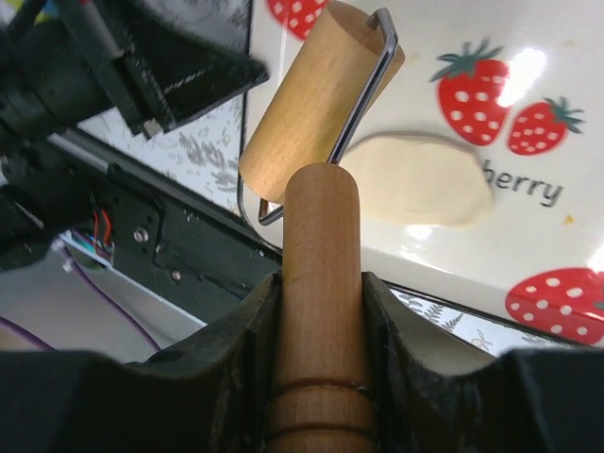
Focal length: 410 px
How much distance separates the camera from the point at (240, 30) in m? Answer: The depth is 0.306 meters.
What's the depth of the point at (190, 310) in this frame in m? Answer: 0.447 meters from the camera.
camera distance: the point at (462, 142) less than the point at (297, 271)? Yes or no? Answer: No
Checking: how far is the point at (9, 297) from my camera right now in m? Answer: The point at (9, 297) sits about 0.586 meters away.
